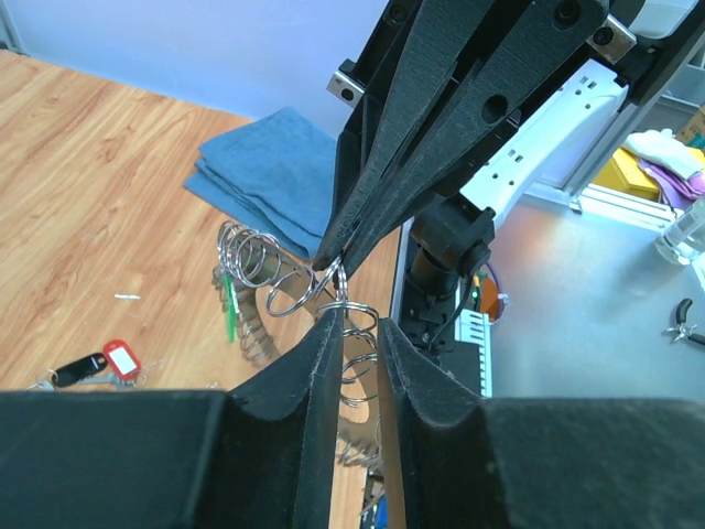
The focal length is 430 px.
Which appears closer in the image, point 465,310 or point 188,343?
point 188,343

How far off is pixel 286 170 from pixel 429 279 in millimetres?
265

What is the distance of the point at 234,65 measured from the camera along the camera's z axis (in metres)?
0.71

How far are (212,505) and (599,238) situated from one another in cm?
80.6

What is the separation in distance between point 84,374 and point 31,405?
17.89 inches

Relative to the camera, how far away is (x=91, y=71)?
0.76 metres

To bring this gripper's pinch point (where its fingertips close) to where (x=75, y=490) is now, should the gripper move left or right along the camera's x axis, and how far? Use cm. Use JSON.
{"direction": "left", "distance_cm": 1.9}

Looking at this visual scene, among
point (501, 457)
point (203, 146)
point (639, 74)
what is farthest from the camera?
point (203, 146)

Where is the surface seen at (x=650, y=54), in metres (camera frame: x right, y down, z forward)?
(0.285, -0.209, 0.416)

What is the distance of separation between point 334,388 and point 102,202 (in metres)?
0.56

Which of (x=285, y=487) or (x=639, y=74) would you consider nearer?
(x=285, y=487)

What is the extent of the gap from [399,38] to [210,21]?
0.64m

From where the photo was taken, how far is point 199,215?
1.855ft

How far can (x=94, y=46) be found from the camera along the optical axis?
723 mm

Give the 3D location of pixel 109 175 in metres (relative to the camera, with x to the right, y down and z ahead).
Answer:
(-0.336, -0.125, 0.574)

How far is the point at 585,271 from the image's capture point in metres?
0.66

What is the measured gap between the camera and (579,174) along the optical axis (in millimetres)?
744

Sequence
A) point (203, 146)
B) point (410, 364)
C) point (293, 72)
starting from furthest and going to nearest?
point (293, 72) > point (203, 146) > point (410, 364)

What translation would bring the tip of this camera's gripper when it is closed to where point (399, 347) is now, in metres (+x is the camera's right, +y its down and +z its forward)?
(0.011, 0.001, -0.042)

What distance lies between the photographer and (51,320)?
1.441 feet

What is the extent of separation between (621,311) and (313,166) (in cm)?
50.2

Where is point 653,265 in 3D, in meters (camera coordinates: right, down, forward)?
(0.487, -0.005, 0.705)

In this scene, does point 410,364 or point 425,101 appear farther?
point 425,101

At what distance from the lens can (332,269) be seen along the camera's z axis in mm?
152

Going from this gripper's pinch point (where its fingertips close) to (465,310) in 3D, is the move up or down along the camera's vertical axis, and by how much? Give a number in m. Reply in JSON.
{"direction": "down", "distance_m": 0.036}

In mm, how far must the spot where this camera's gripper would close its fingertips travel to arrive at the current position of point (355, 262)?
21

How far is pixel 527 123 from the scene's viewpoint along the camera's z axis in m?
0.45
